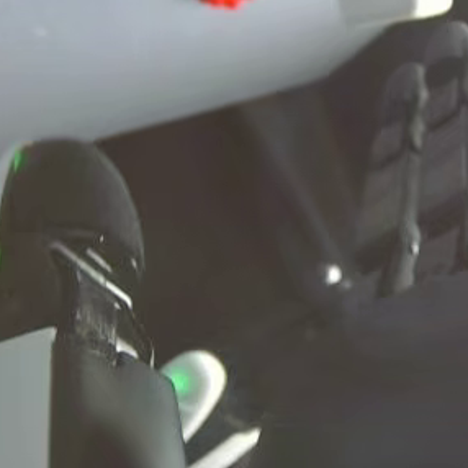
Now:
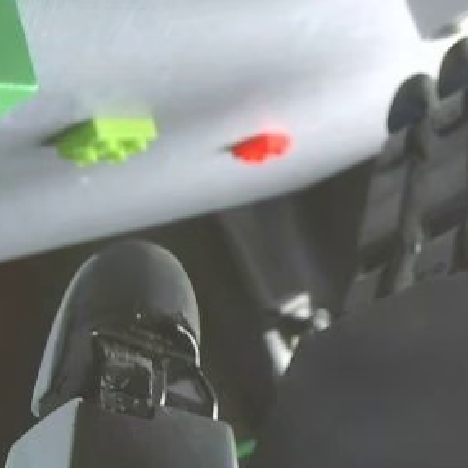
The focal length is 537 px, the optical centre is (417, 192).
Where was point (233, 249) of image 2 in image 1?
[259, 142]
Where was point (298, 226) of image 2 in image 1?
[324, 116]
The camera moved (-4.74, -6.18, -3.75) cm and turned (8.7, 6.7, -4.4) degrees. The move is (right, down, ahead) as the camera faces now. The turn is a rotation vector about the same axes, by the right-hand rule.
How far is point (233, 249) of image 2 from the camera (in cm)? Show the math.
Match in image 1: (259, 142)
Lens distortion: small
Without the rotation = (259, 142) rotated by (-8.7, -6.7, 4.4) degrees = (190, 208)
Shift in x = 190 − 233 = -43 px
Pixels from centre = 190 − 417 = -227 px
Depth = (focal length × move right − pixels from centre × move ahead) ÷ shift = (537 × (-4.74) − (-227) × (-3.75)) ÷ (-43) = (-2545.38 − 851.25) ÷ (-43) = -3396.63 ÷ (-43) = 79.0 cm
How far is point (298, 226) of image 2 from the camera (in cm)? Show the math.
Match in image 1: (324, 116)
Lens distortion: small
Without the rotation = (324, 116) rotated by (-8.7, -6.7, 4.4) degrees = (262, 188)
Shift in y = 188 − 226 = -38 px
Pixels from centre = 188 − 192 = -4 px
Depth = (focal length × move down − pixels from centre × move ahead) ÷ shift = (537 × (-6.18) − (-4) × (-3.75)) ÷ (-38) = (-3318.66 − 15) ÷ (-38) = -3333.66 ÷ (-38) = 87.7 cm
